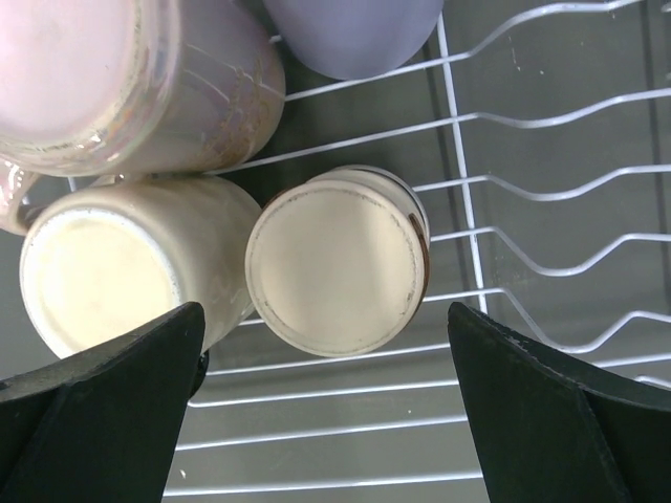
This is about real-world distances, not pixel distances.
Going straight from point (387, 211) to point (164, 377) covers 8cm.
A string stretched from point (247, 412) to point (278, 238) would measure 18cm.
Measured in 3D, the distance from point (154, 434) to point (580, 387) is 10cm.
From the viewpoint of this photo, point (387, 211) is 14cm away.
